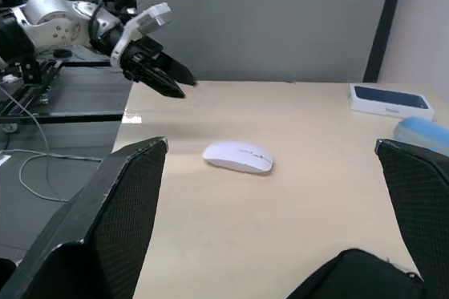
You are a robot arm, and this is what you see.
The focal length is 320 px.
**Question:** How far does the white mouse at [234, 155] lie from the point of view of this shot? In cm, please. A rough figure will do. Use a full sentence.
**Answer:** The white mouse at [234, 155] appears at a camera distance of 48 centimetres.

